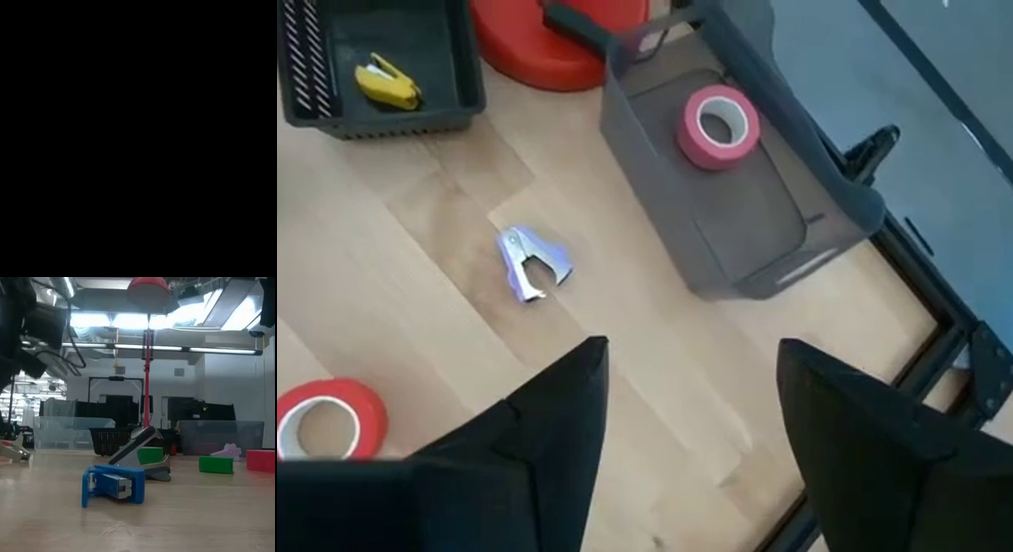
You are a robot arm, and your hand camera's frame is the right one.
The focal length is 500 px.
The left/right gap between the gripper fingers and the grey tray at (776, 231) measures 0.094 meters to the right.
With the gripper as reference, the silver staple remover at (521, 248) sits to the left.
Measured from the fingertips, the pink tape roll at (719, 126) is 0.333 meters away.
